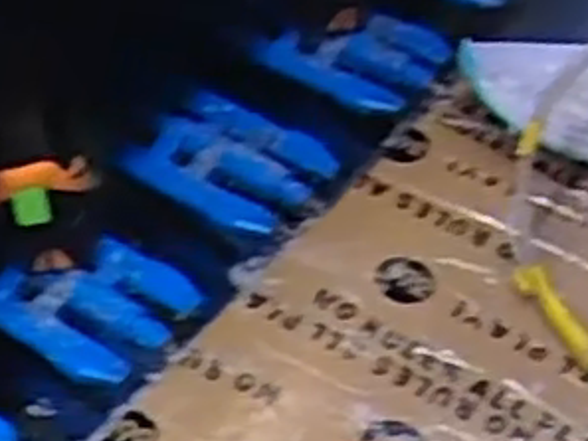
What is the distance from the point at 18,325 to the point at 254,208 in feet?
0.54

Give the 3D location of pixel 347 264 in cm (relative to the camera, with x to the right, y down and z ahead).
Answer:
(3.1, 2.5, 74.1)

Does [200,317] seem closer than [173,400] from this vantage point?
No

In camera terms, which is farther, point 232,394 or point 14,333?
point 14,333

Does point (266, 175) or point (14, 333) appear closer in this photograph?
point (14, 333)

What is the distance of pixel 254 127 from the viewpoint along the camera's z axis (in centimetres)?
87.4

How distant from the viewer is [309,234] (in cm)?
75.3

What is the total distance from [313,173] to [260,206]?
5.5cm

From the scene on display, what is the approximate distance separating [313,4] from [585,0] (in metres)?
0.21

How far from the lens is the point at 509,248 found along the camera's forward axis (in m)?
0.76

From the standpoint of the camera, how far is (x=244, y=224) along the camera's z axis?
0.82 metres

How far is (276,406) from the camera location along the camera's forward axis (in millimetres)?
677

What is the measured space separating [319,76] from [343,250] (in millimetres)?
223

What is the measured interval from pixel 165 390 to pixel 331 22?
1.161 ft

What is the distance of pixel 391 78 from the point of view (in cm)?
93.0

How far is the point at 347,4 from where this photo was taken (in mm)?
919

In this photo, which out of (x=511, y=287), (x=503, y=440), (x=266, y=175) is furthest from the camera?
(x=266, y=175)

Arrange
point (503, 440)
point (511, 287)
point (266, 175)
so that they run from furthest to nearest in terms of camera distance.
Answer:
1. point (266, 175)
2. point (511, 287)
3. point (503, 440)

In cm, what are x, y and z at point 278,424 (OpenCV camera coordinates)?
(-0.8, 10.6, 67.0)

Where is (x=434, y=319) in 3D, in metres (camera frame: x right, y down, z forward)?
(0.078, 0.055, 0.716)

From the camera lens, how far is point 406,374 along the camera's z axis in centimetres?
68.8

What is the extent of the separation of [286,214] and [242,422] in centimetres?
19.0

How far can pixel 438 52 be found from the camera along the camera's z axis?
0.95 metres
